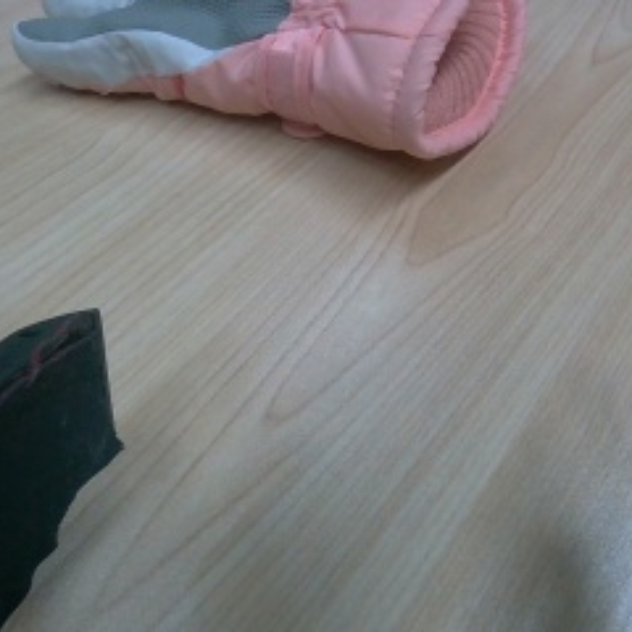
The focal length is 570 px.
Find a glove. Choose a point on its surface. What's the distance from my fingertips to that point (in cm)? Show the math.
Where the fingertips would meet: at (377, 354), depth ≈ 11.4 cm
Glove: at (385, 72), depth ≈ 15.9 cm
Ahead = object depth - fingertip depth = 15.9 - 11.4 = 4.5 cm
Right of the fingertips ≈ 0.6 cm
Down from the fingertips ≈ -7.6 cm
Total distance = sqrt(ahead^2 + right^2 + down^2) = sqrt(4.5^2 + 0.6^2 + (-7.6)^2) = 8.9 cm
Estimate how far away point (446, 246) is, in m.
0.162
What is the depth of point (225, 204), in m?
0.181
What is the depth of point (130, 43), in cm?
20.6
